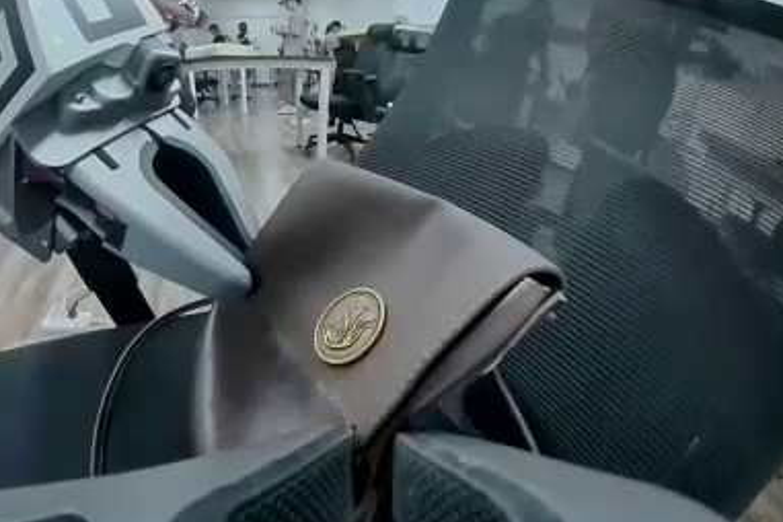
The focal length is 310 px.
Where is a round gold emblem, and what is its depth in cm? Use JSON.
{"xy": [350, 325], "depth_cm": 12.1}
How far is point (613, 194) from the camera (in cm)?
18.4
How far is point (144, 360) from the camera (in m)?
0.26
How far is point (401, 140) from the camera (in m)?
0.31
